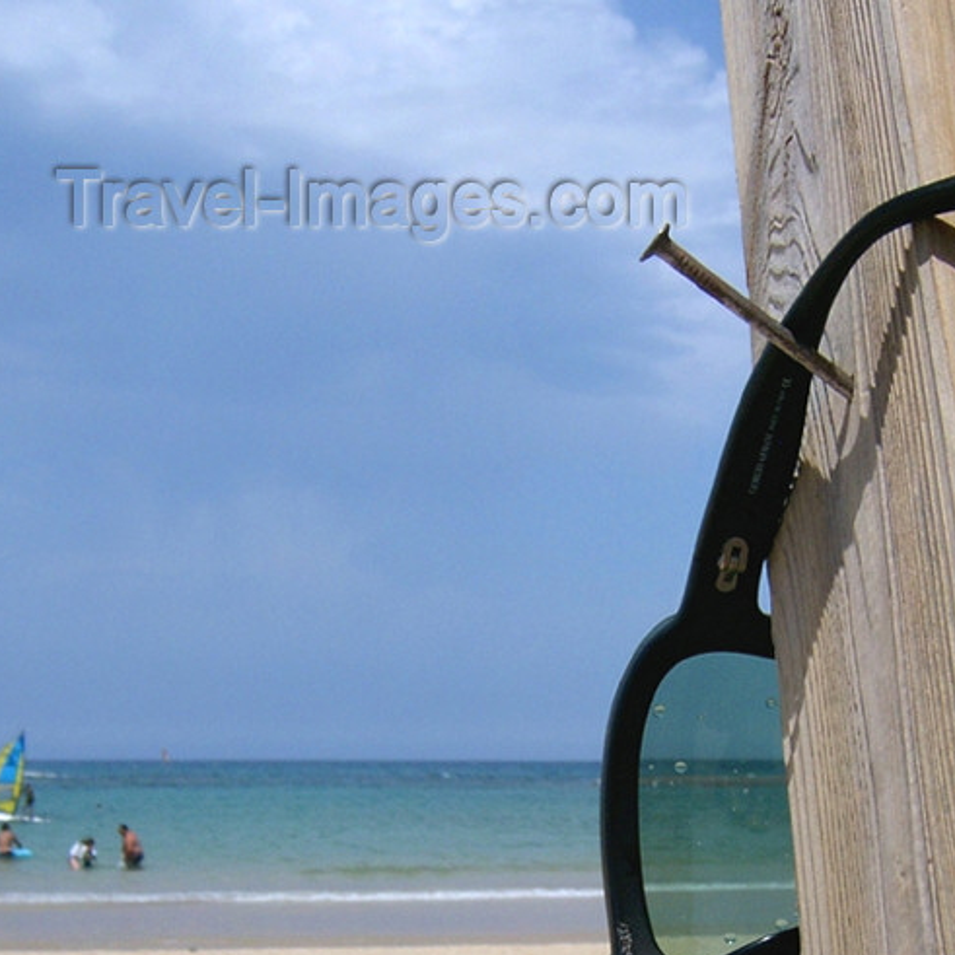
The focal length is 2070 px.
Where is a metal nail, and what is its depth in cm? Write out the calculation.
Position in the image: (745, 310)
Endpoints: (652, 240), (852, 391)
Apparent span = sqrt((852 - 652)**2 + (391 - 240)**2) = 251 px
Actual span ~ 3.9 cm
Distance from the camera = focal length * actual span / apparent span = 2070 * 3.9 / 251 = 32.2 cm
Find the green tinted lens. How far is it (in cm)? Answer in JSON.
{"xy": [716, 808], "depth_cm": 39.0}
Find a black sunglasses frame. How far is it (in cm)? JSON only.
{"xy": [722, 625], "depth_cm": 36.6}
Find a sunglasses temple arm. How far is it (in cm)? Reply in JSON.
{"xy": [936, 205], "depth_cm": 30.4}
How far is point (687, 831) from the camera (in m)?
0.386
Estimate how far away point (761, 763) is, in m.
0.387
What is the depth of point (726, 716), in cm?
38.2
